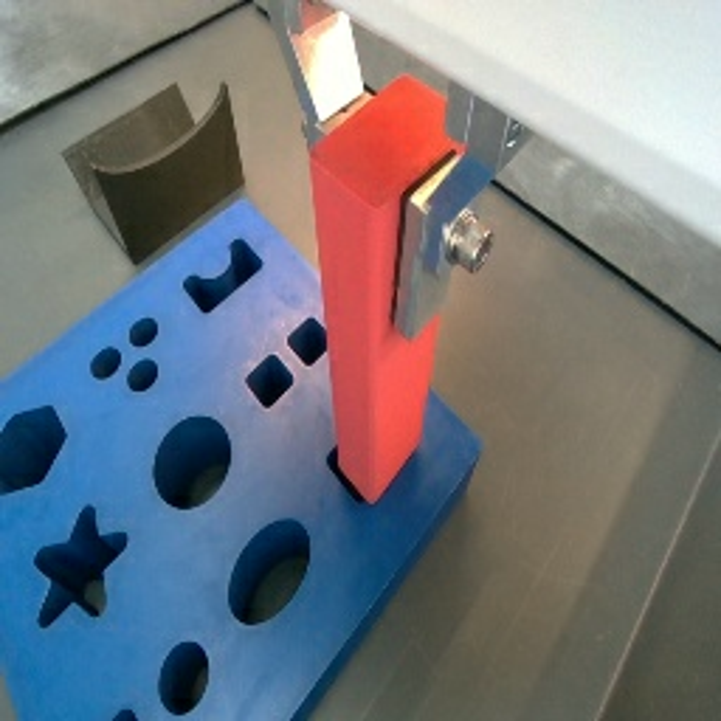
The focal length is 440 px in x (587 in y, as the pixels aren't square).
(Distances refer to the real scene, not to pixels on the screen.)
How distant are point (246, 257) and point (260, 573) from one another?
17.0cm

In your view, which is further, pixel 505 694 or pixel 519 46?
pixel 505 694

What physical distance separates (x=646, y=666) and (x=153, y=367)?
0.310 metres

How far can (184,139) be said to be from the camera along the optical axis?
1.189 feet

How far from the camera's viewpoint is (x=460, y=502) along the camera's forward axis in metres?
0.285

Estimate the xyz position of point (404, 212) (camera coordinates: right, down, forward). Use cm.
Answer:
(1.5, -3.2, 12.6)

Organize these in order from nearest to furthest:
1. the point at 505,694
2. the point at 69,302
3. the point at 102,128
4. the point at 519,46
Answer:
the point at 519,46, the point at 505,694, the point at 69,302, the point at 102,128

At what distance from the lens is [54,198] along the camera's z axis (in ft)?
1.369

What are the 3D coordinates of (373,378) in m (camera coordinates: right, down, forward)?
(0.008, 0.004, 0.164)

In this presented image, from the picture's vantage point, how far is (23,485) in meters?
0.268

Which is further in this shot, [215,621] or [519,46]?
[215,621]

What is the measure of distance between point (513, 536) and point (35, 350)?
1.196ft

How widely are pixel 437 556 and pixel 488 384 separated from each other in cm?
10.6

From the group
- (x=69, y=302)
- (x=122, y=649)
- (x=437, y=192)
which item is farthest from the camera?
(x=69, y=302)

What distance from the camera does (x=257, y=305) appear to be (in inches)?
11.54

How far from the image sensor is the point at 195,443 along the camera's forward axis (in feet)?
0.891

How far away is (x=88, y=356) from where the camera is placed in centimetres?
27.6

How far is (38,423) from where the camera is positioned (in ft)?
0.875

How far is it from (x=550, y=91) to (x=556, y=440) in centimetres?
26.7

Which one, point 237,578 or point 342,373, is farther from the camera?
point 237,578

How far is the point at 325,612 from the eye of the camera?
0.210 meters

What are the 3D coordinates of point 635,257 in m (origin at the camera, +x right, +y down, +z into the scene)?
(0.234, -0.066, 0.362)

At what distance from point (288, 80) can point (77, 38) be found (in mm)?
235
